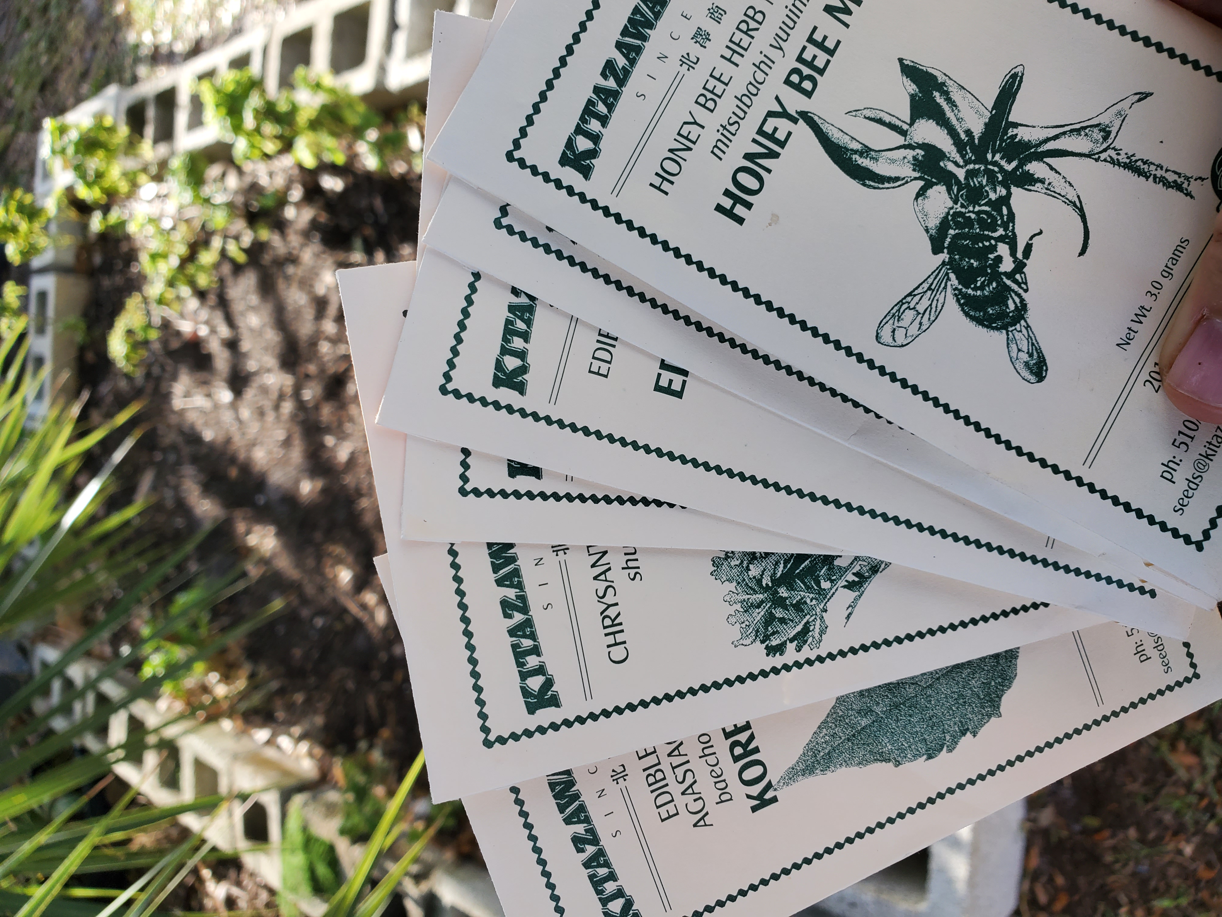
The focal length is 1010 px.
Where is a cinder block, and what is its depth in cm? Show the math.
Location: (53, 334)
Edge pixels: (44, 413), (59, 272)
Apparent span = sqrt((59 - 44)^2 + (413 - 272)^2) = 142 px
True span: about 36.0 cm
Depth = focal length * true span / apparent span = 1010 * 36.0 / 142 = 256.1 cm
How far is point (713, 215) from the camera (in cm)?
110.8
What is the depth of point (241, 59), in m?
2.161
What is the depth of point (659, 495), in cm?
117.6
